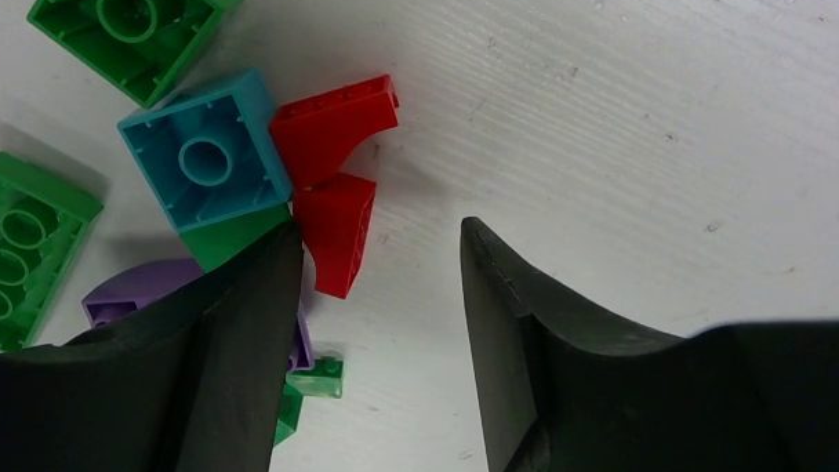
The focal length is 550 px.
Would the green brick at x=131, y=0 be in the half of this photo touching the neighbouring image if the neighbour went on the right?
No
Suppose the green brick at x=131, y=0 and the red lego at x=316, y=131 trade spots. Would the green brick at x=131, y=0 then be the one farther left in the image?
No
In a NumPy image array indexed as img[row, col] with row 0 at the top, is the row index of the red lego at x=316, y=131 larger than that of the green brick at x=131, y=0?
Yes
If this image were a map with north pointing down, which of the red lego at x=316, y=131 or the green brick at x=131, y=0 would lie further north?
The red lego
